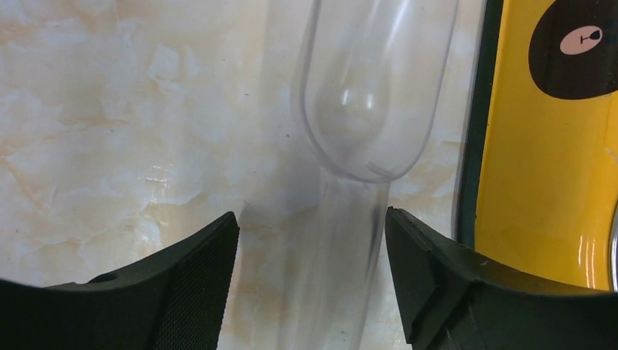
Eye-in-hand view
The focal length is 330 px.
<question>What is the distance between the camera and the surface at (x=293, y=73)? Measure in metres.</question>
<answer>0.163 m</answer>
<question>Distance of the surface at (x=293, y=73) relative to the surface at (x=248, y=222)? Measure in metres.</question>
<answer>0.077 m</answer>
<question>Along the viewing direction, how far away is the surface at (x=132, y=312)? Measure in metres.</question>
<answer>0.062 m</answer>
